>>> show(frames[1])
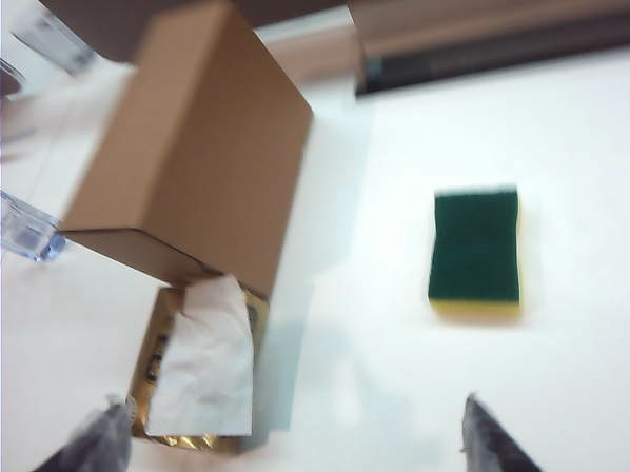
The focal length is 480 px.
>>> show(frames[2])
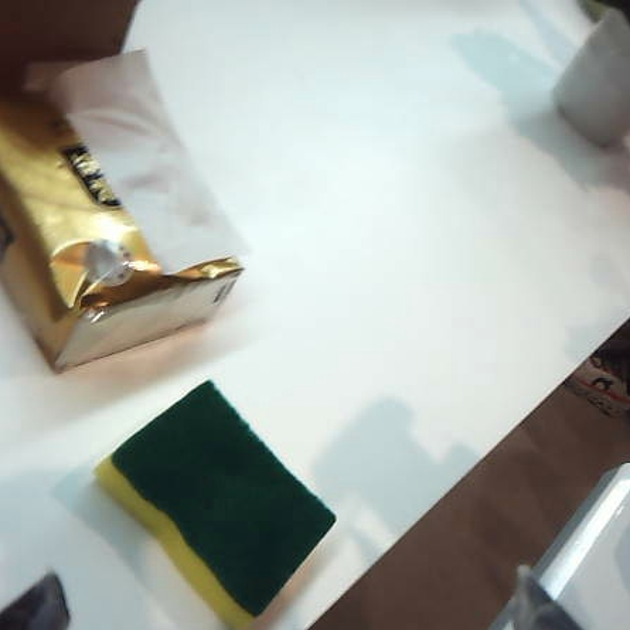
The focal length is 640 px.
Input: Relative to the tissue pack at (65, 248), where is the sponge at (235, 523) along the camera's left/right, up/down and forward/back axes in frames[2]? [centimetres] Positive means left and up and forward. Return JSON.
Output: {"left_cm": -7.7, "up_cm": -13.1, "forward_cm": 0.9}
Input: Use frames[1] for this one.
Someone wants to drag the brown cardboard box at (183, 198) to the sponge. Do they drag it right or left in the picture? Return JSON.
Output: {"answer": "right"}
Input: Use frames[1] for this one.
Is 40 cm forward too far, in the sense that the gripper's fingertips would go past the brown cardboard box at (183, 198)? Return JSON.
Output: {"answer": true}
